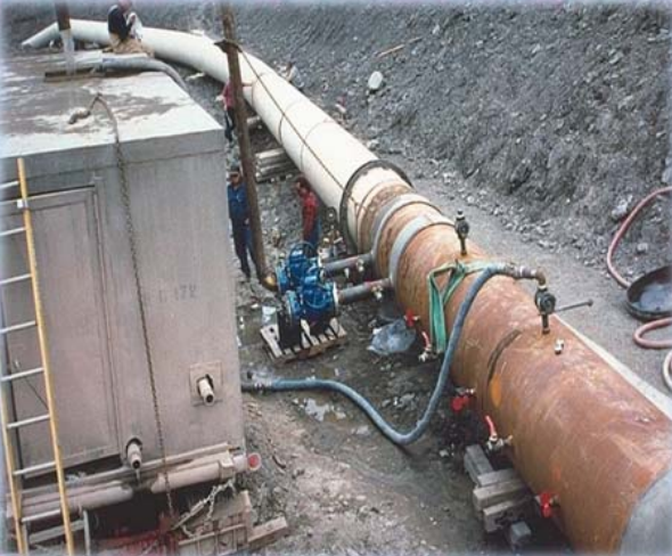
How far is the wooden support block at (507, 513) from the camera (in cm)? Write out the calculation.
Endpoints: (479, 516), (529, 499)
True span ≈ 40.1 cm
Apparent span = sqrt((529 - 479)^2 + (516 - 499)^2) = 53 px
Focal length ≈ 800 px
Depth = focal length * true span / apparent span = 800 * 40.1 / 53 = 605.3 cm
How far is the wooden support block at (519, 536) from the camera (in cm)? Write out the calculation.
Endpoints: (518, 521), (518, 549)
True span ≈ 21.2 cm
Apparent span = 549 - 521 = 28 px
Depth = focal length * true span / apparent span = 800 * 21.2 / 28 = 605.7 cm
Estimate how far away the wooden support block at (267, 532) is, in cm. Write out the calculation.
Endpoints: (247, 541), (288, 524)
True span ≈ 35.8 cm
Apparent span = sqrt((288 - 247)^2 + (541 - 524)^2) = 44 px
Depth = focal length * true span / apparent span = 800 * 35.8 / 44 = 650.9 cm
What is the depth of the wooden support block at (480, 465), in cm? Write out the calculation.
Endpoints: (467, 446), (485, 473)
True span ≈ 27.5 cm
Apparent span = sqrt((485 - 467)^2 + (473 - 446)^2) = 32 px
Depth = focal length * true span / apparent span = 800 * 27.5 / 32 = 687.5 cm
